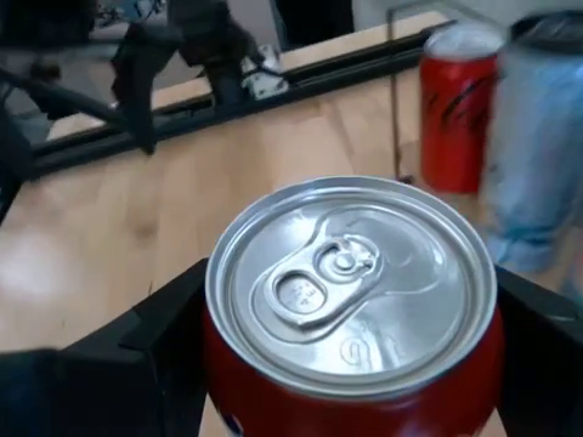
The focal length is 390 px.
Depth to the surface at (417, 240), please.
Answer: Estimated at 8.5 centimeters.
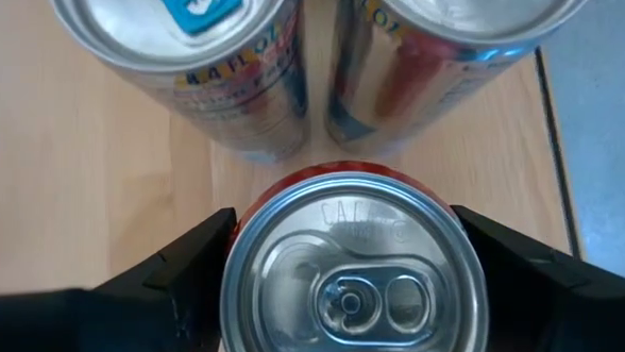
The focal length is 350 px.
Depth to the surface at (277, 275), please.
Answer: Estimated at 7.1 centimeters.
